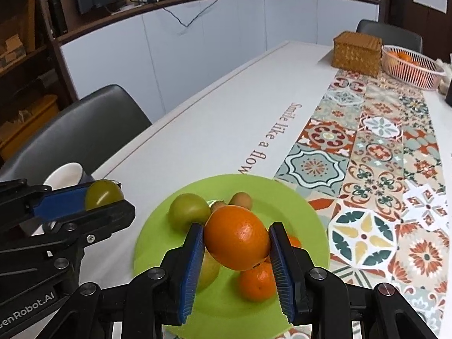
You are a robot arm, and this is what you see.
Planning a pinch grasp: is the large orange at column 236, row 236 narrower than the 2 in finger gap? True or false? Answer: true
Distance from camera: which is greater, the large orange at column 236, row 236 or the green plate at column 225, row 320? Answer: green plate
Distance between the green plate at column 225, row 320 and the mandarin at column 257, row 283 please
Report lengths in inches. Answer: 2.0
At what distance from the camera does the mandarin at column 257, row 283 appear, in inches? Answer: 7.7
